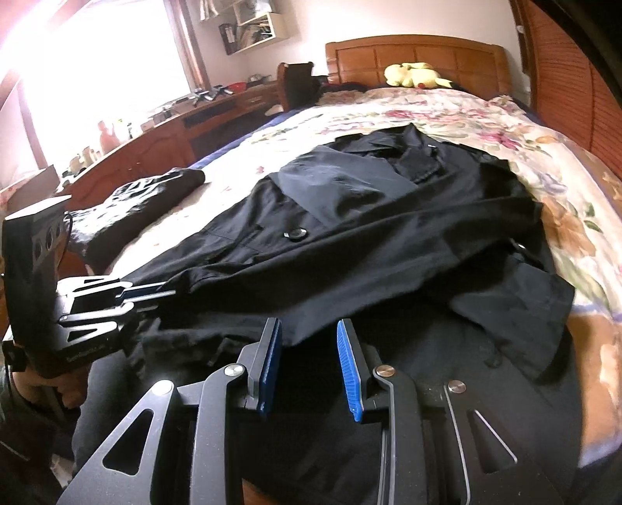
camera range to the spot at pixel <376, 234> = 192mm.
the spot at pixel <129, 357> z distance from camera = 130mm.
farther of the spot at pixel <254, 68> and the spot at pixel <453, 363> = The spot at pixel <254, 68>.
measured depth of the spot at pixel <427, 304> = 168mm.
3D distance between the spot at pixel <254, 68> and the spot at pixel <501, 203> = 2432mm.
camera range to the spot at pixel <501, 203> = 187mm.
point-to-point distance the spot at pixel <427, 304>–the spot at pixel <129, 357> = 227mm.
